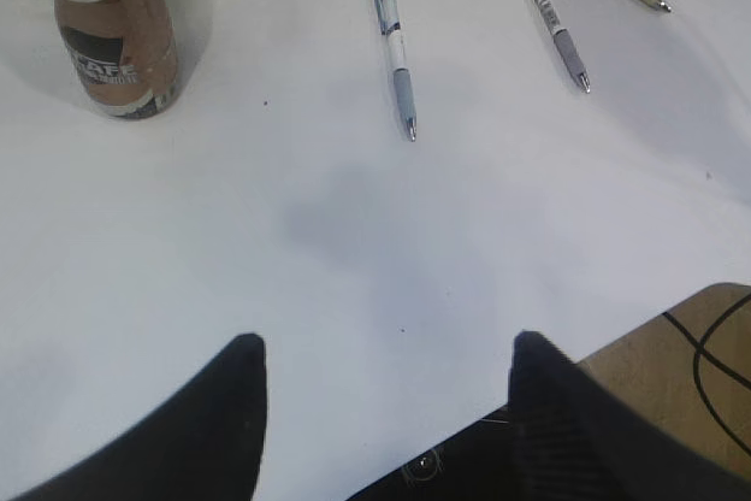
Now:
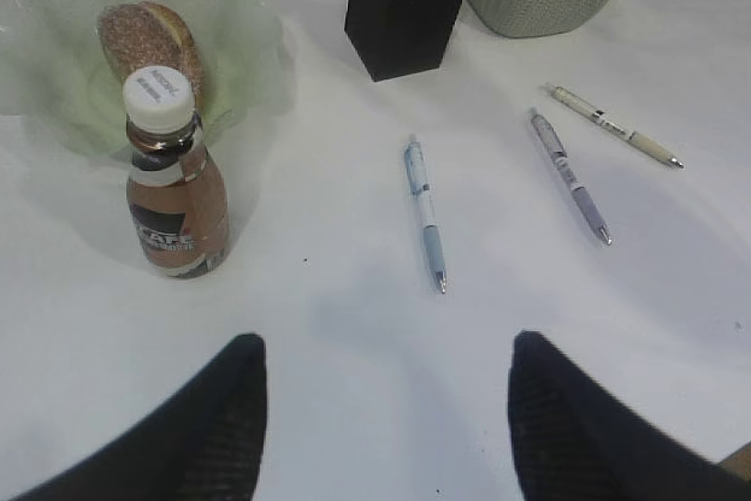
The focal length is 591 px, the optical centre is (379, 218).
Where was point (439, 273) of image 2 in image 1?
[410, 121]
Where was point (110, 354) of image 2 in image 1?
[56, 197]
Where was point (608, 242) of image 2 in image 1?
[586, 90]
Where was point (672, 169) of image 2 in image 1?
[659, 13]
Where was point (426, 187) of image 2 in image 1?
[397, 26]
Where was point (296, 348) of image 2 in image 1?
[258, 194]
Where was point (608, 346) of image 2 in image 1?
[577, 194]
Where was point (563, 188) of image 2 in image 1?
[545, 30]
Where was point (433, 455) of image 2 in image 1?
[399, 298]
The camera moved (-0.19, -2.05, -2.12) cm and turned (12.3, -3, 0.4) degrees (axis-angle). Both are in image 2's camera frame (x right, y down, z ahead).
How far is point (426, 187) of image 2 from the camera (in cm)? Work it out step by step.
Same point in image 1: (397, 26)
Lens distortion: small
Without the rotation = (397, 26) rotated by (-12.3, 3, -0.4) degrees = (426, 159)
Parallax in y = 159 - 187 = -28 px
Pixels from centre = 159 - 218 = -59 px
Depth = (focal length * move down - pixels from centre * move ahead) / parallax = (591 * (-2.05) - (-59) * (-2.12)) / (-28) = (-1211.55 - 125.08) / (-28) = -1336.63 / (-28) = 47.7 cm
